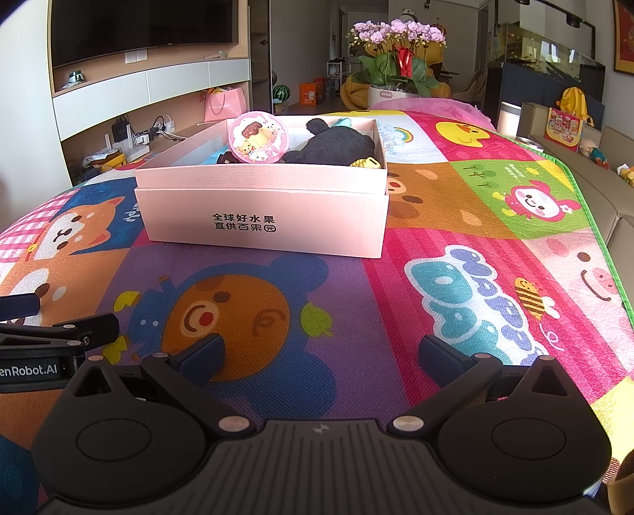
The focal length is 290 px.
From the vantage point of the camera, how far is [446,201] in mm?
313

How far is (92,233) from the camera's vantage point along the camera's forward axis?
0.25 m

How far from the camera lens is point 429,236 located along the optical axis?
24.2 centimetres

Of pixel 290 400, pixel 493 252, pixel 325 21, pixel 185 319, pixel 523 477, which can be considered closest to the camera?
pixel 523 477

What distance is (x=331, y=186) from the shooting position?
182 mm

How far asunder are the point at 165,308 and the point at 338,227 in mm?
128

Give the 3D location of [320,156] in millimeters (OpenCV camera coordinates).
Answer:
(-1, -91, 232)

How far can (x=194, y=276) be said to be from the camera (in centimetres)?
19.7

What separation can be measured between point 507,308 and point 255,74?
2.61 metres

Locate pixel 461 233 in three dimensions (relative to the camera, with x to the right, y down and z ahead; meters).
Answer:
(0.134, -0.033, 0.259)

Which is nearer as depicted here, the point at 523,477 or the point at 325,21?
the point at 523,477

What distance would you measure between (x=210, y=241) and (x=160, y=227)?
0.159 feet

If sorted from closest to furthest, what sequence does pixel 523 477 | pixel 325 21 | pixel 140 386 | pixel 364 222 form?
pixel 523 477 → pixel 140 386 → pixel 364 222 → pixel 325 21

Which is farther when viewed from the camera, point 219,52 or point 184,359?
point 219,52

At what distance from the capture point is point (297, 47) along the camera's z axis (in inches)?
128.39

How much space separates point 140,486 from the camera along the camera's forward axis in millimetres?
33

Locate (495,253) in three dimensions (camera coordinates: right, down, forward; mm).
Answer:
(163, -13, 243)

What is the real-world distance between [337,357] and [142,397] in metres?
0.10

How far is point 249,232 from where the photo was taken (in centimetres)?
20.9

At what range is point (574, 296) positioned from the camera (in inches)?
7.83

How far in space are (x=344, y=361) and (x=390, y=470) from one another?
104 mm

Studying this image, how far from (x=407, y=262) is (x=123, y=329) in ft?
0.66

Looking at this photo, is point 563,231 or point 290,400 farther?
point 563,231
